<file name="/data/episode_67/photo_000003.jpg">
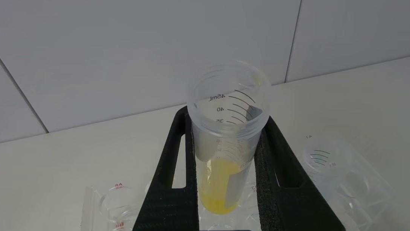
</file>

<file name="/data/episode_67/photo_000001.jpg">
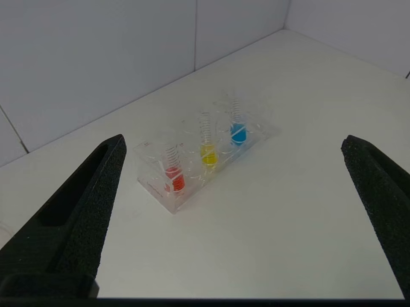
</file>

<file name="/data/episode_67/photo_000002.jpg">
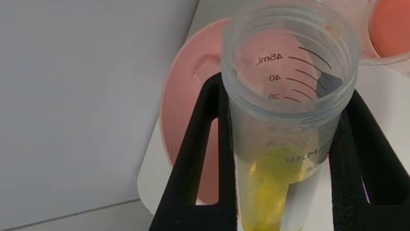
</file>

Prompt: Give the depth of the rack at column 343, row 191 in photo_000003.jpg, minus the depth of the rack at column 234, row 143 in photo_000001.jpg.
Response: -21.6 cm

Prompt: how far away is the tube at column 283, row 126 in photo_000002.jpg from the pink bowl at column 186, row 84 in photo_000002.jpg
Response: 24.7 cm

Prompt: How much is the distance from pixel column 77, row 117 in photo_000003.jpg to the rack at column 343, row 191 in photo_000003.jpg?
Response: 36.9 cm

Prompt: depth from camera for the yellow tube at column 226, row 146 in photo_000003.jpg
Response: 10.4 cm

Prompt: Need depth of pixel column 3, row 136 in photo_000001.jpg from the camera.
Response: 42.6 cm

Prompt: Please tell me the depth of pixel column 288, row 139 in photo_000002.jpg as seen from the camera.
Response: 10.1 cm

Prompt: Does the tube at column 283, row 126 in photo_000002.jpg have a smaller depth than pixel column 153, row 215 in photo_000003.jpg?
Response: Nope

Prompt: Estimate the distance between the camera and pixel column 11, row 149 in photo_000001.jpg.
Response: 44.8 cm

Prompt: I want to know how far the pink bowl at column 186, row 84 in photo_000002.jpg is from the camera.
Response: 34.0 cm

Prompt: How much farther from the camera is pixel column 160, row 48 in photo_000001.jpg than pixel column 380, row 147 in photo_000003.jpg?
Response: 24.3 cm

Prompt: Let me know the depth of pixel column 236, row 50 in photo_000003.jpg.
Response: 36.4 cm

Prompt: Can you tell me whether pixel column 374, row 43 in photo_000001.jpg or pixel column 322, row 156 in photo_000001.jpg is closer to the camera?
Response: Pixel column 322, row 156 in photo_000001.jpg

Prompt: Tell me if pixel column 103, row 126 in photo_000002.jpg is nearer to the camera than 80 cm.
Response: Yep

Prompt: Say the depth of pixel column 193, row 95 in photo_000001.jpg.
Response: 60.3 cm

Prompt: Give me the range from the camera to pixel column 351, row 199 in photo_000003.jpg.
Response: 26.0 cm

